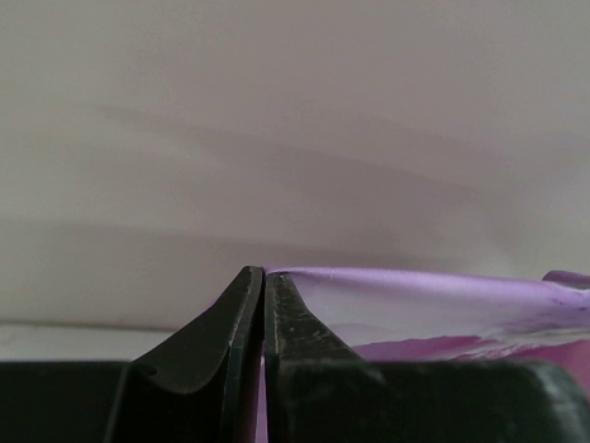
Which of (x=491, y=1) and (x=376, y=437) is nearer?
(x=376, y=437)

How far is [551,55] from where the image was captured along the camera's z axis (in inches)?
14.05

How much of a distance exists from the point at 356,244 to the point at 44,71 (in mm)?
323

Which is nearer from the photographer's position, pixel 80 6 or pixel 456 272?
pixel 80 6

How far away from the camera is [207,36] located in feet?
0.966

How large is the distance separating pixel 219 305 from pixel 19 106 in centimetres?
27.2

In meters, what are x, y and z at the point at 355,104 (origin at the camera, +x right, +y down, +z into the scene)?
(0.043, -0.084, 0.358)

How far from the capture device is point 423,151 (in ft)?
1.345

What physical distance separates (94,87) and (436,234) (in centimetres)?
35.7

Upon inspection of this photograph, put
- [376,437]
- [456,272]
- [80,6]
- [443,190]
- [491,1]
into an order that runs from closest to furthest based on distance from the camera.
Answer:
[376,437]
[80,6]
[491,1]
[443,190]
[456,272]

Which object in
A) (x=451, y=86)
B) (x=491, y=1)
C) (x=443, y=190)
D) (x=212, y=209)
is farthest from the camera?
(x=443, y=190)

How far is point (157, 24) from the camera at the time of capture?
0.283 meters

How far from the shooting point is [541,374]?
3.4 cm

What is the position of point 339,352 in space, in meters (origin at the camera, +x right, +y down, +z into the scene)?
(0.008, 0.022, 0.084)

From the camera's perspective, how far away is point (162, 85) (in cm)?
31.7

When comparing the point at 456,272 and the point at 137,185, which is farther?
the point at 456,272

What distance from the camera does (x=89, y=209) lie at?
397 mm

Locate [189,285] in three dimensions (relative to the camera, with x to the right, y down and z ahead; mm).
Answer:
(-111, 67, 515)

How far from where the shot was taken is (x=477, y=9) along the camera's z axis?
315mm

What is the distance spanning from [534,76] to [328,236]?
0.730 ft

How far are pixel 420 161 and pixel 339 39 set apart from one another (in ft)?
0.481

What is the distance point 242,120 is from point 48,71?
127 mm

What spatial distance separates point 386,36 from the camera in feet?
1.044
